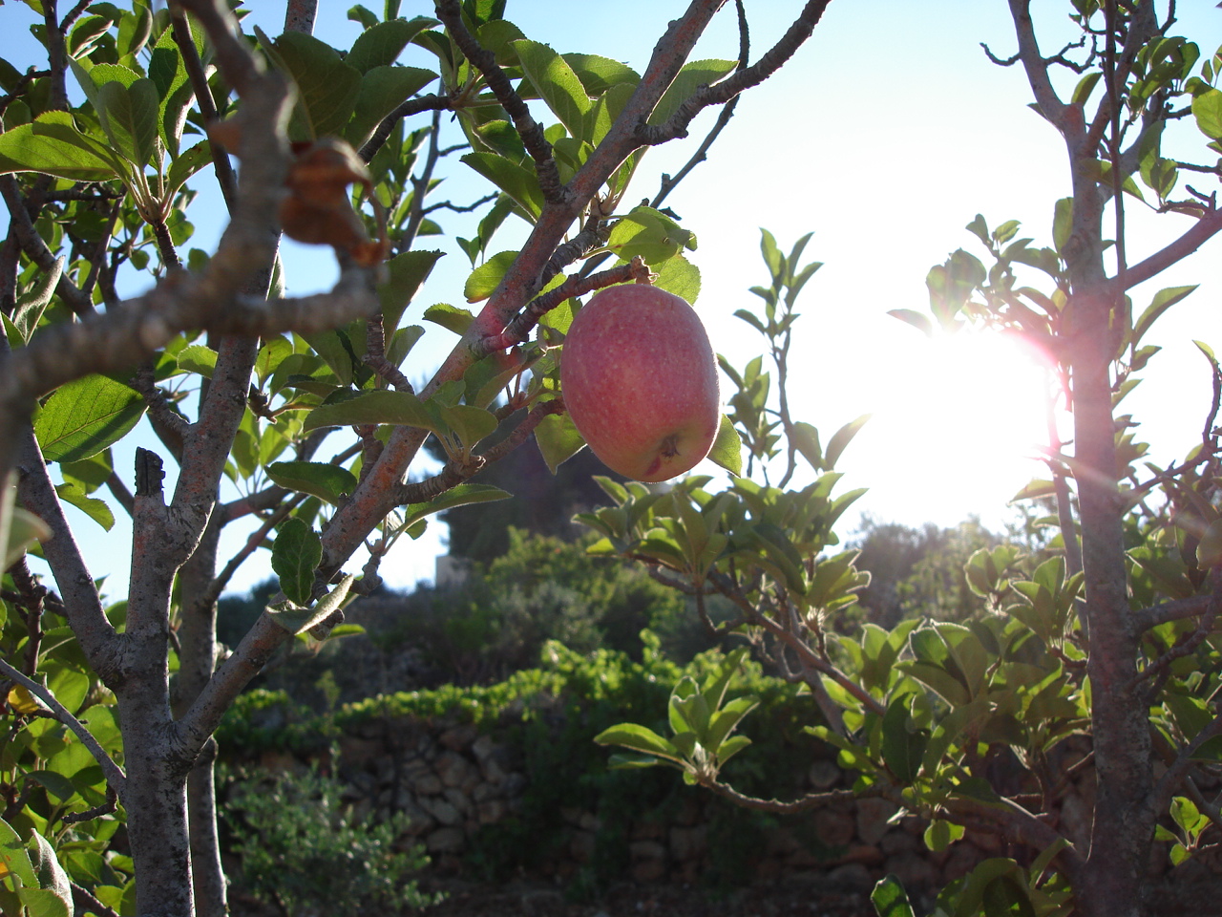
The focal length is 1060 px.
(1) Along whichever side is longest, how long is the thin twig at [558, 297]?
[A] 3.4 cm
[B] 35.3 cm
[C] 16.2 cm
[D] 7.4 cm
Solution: D
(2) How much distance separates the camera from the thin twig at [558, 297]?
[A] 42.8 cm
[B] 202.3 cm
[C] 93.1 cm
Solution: A
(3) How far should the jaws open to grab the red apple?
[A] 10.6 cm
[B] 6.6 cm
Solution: B
